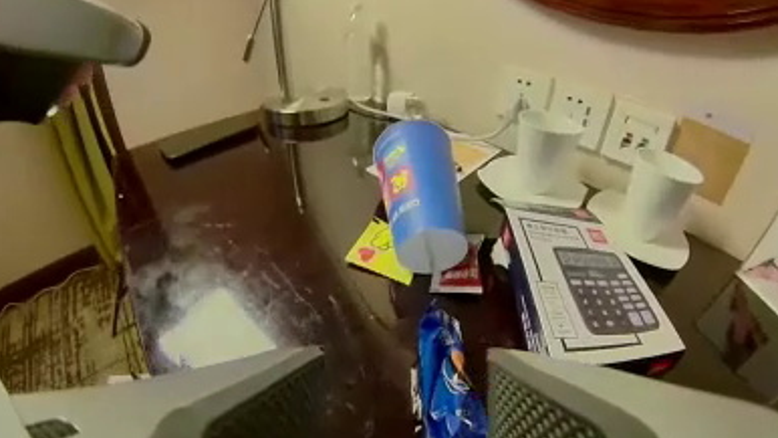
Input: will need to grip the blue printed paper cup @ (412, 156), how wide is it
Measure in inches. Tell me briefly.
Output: The blue printed paper cup @ (412, 156) measures 2.7 in across.
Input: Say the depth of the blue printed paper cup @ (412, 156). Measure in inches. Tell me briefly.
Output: The camera is separated from the blue printed paper cup @ (412, 156) by 11.7 in.
